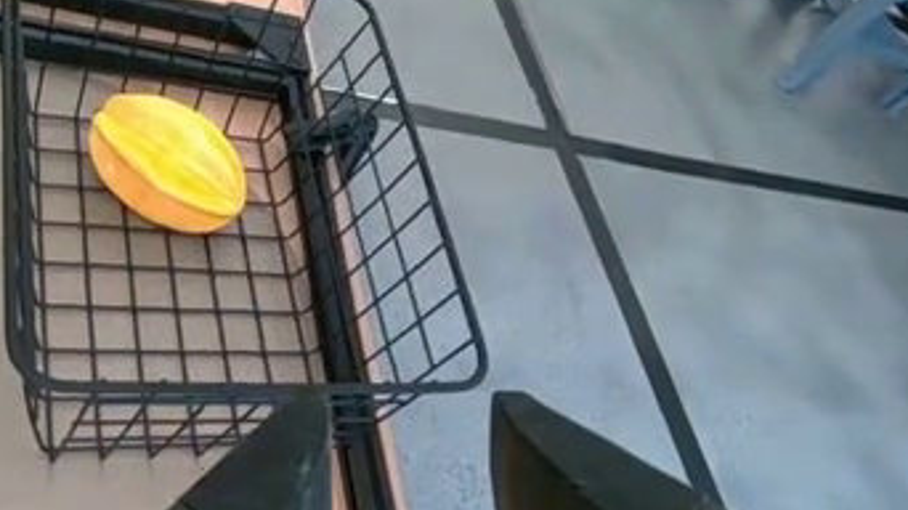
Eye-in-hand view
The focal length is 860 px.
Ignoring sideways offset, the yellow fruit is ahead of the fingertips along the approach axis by 40.5 cm.
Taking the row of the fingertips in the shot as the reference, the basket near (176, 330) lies above it.
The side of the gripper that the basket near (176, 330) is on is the left.
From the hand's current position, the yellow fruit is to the left.
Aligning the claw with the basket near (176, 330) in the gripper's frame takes 10.1 cm to the left and 14.3 cm down.
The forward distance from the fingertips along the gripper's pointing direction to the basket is 36.7 cm.
